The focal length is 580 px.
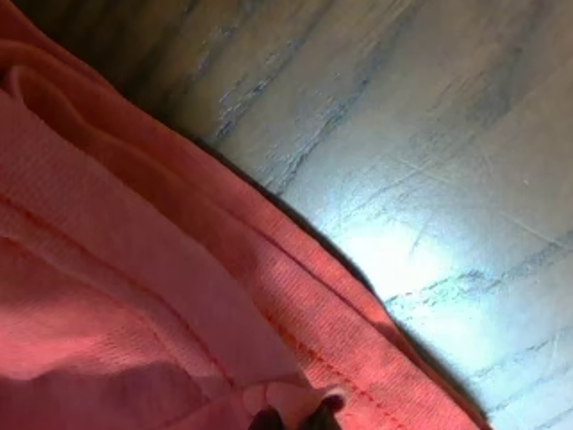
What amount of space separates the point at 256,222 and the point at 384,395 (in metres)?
0.054

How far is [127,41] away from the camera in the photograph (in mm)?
99

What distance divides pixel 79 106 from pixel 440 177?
69 millimetres

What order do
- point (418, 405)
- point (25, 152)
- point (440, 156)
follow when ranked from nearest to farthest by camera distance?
point (25, 152)
point (440, 156)
point (418, 405)

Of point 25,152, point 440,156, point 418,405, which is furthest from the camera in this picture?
point 418,405

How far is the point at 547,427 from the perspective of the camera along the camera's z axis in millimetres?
154

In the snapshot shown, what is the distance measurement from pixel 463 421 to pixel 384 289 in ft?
0.147

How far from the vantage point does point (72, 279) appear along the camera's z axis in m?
0.105

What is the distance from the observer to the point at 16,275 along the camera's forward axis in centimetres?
10.3

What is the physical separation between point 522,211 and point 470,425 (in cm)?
5.8

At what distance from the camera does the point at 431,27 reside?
0.104 metres

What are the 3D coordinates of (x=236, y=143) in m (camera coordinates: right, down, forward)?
(-0.009, -0.013, 0.109)

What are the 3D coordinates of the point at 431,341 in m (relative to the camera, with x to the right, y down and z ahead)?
(0.034, 0.030, 0.136)

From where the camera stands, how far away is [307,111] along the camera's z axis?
0.353ft

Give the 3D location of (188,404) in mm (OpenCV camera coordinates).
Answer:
(-20, 39, 116)

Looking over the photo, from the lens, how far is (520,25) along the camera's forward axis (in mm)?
106

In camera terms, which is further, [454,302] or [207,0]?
[454,302]

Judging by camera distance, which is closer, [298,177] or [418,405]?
[298,177]

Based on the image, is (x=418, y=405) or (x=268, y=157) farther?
(x=418, y=405)

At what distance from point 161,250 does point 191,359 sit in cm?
2.2

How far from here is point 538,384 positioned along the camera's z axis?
5.77 inches

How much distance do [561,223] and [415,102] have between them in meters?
0.046

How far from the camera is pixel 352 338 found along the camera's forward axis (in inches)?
4.98
